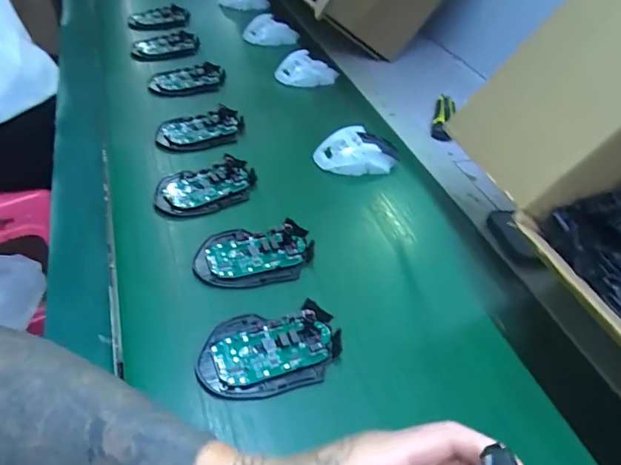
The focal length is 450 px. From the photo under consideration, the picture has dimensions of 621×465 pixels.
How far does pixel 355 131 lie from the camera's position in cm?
59.9

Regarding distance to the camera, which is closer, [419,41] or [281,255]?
[281,255]

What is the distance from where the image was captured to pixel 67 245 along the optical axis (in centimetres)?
48.6

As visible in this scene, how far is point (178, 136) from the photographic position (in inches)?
22.57

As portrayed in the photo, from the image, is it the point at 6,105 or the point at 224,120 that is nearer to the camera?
the point at 224,120

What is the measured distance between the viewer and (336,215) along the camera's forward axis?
2.673ft

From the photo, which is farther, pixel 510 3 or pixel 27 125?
pixel 510 3

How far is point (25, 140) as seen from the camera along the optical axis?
77.1 cm

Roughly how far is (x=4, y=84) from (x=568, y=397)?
912 mm

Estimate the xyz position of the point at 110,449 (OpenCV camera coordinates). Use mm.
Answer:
(-106, 116, 240)

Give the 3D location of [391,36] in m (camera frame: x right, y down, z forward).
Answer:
(0.153, -0.369, 0.849)

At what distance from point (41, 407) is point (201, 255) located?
20.7 cm

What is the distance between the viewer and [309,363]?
369 millimetres

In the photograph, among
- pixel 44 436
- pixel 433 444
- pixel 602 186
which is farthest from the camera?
pixel 602 186

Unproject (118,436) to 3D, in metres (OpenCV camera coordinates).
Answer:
(-0.103, 0.110, 0.242)

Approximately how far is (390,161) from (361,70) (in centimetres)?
26.9

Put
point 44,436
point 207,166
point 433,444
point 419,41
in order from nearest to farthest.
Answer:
point 433,444, point 44,436, point 207,166, point 419,41

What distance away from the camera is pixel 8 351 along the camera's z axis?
26.7 centimetres

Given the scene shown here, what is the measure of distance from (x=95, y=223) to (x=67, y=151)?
0.12 meters

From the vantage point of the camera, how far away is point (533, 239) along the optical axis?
0.35 meters

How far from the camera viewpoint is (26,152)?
79.8 centimetres

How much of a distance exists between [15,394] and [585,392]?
528 mm

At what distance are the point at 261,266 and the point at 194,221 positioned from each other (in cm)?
9.7
